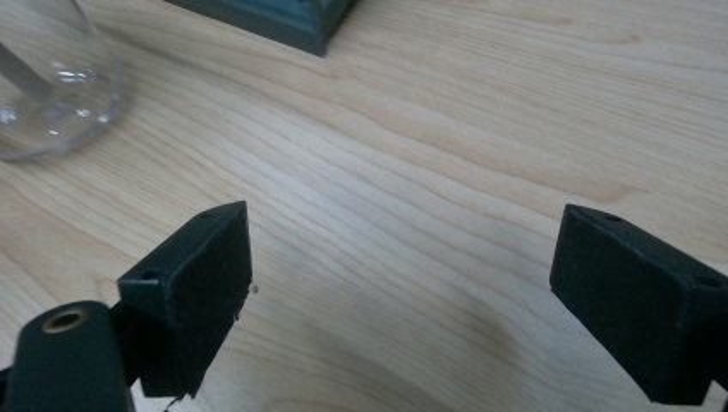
Operator: nearer the camera? the spot at pixel (534,351) or the spot at pixel (249,52)
Robot: The spot at pixel (534,351).
Operator: nearer the camera? the basket at (284,18) or the spot at pixel (95,308)
Robot: The spot at pixel (95,308).
Operator: nearer the camera? the jar at (47,78) or the spot at pixel (399,19)
Robot: The jar at (47,78).
Operator: nearer the camera? the spot at pixel (507,52) or the spot at pixel (184,198)
Robot: The spot at pixel (184,198).
Operator: So how far away from us is the spot at pixel (304,110) in this picture?
Robot: 17.0 cm.
Operator: I'd like to know the distance between the jar at (47,78) and the basket at (284,18).
Robot: 10.8 cm.
